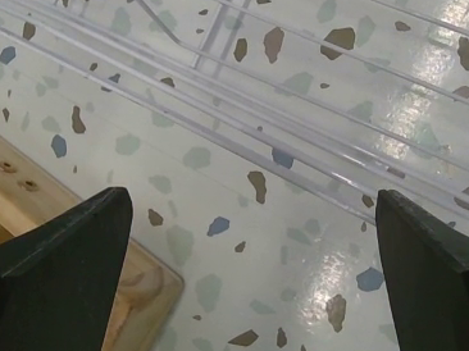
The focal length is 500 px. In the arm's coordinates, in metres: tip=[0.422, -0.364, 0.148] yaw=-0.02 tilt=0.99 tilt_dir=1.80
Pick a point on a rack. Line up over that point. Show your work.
Rack: at (404, 62)
Going straight down, the gripper lands at: (347, 187)
Offset right in the image ~ 0.032 m
Offset up in the image ~ 0.068 m
Image right, in the arm's axes = (cos(yaw), sin(yaw)) = (cos(-0.02), sin(-0.02)) = (1.000, -0.020)
Image up, in the arm's axes = (-sin(yaw), cos(yaw)) = (0.020, 1.000)
Move = offset right * image right + offset up * image up = 0.032 * (1.000, -0.020) + 0.068 * (0.020, 1.000) = (0.033, 0.067) m
Target = tip + move = (0.422, -0.364) + (0.033, 0.067) = (0.455, -0.297) m
Distance to move = sqrt(0.033**2 + 0.067**2) = 0.075 m
Lined up to begin with (within 0.02 m)? 0.075 >= 0.02, so no
